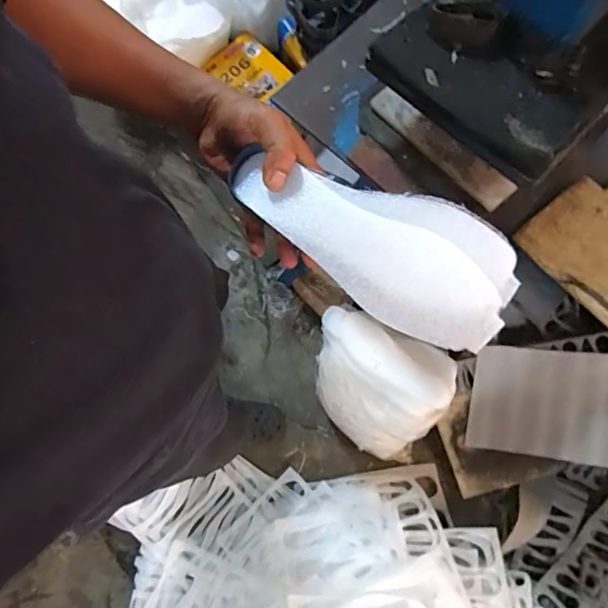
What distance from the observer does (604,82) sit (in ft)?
1.96

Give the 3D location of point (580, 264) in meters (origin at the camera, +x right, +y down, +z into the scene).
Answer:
(0.361, -0.052, 0.638)

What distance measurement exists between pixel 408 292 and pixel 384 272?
0.03 meters

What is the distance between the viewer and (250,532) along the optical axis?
1.20 meters

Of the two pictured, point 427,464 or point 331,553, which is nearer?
point 331,553

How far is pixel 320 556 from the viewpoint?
3.509 feet

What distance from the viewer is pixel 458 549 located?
1121mm

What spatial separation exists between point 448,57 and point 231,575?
44.93 inches

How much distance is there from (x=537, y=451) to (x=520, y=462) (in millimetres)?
63

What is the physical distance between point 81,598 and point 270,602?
1.670 feet

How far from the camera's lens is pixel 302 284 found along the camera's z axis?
1.35 m

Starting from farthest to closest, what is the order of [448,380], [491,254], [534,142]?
[448,380] > [534,142] > [491,254]

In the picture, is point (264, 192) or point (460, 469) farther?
point (460, 469)

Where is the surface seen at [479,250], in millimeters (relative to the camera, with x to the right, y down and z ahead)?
(145, -45, 404)

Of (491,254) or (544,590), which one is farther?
(544,590)

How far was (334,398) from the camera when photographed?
1139 millimetres

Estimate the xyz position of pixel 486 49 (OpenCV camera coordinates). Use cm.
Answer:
(22.0, -30.8, 58.9)

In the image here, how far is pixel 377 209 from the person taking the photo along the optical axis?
0.41 meters

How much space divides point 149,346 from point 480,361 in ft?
3.55

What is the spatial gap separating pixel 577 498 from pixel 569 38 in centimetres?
110.5

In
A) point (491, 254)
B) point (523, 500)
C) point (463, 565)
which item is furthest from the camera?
point (523, 500)

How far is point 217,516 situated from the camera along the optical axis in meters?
1.23

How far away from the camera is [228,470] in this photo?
126.9 cm
